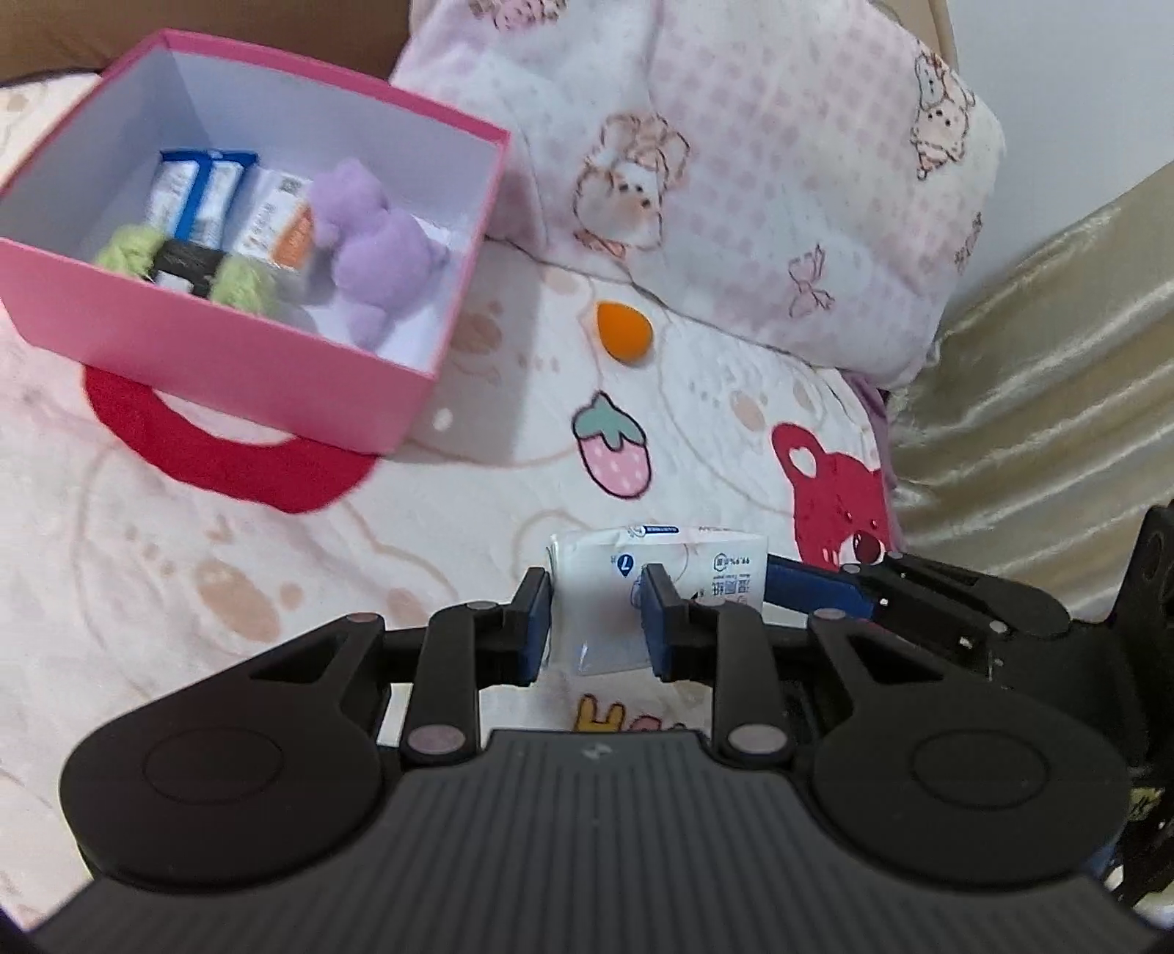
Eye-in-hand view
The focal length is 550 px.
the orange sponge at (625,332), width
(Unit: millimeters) I'd say 42 millimeters.
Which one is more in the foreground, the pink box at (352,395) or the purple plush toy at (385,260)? The pink box is closer to the camera.
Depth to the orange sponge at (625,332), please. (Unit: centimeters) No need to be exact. Somewhere near 42 centimeters.
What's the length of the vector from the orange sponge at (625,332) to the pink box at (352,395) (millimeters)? Straight line: 232 millimeters.
